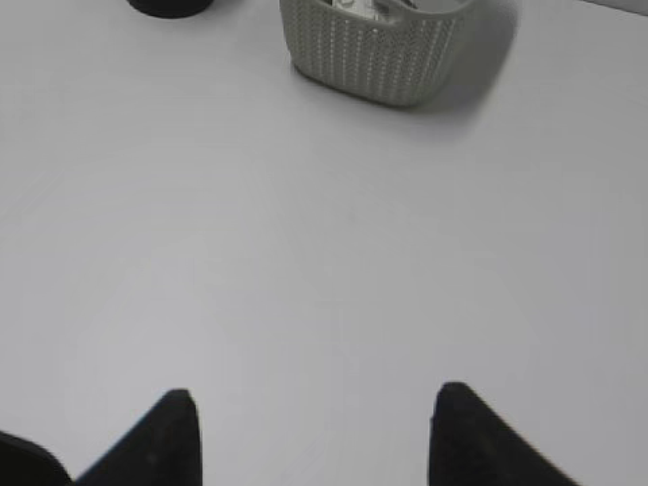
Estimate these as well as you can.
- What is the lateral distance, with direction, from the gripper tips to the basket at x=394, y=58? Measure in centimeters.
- 6.1 cm to the right
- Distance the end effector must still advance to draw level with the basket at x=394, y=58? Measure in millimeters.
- 400 mm
